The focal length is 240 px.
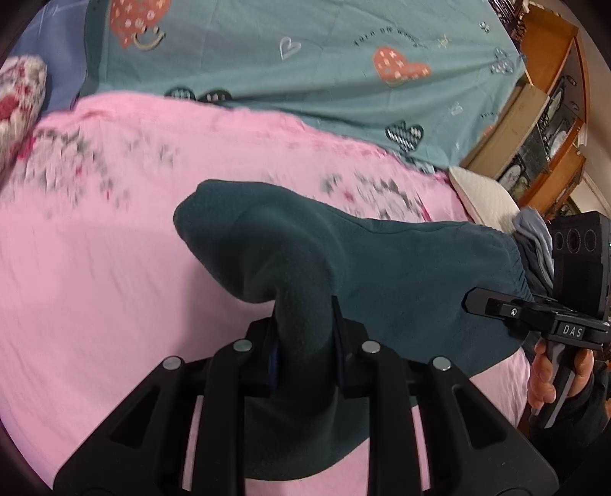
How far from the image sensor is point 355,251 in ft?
0.492

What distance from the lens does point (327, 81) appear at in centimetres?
41.4

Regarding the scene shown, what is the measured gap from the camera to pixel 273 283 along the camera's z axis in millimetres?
103

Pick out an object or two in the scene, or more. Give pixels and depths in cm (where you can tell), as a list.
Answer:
- pink floral bedspread (96, 286)
- dark teal pants (382, 275): 15.1 cm

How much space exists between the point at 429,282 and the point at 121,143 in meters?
0.445

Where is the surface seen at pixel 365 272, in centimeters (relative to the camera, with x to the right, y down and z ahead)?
(3.9, 1.9, 14.8)

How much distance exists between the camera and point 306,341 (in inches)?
3.48

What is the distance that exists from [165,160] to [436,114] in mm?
726

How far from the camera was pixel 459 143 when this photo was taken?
666mm

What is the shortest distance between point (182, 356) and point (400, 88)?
2.273 ft

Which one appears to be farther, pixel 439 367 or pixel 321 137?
pixel 321 137

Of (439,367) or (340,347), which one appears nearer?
(439,367)

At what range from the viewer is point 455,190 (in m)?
0.720

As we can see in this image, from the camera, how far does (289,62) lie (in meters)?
0.378

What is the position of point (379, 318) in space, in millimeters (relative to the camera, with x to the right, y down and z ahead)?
(48, 49, 141)

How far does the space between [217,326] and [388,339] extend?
5.96 inches

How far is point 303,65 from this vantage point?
385 mm
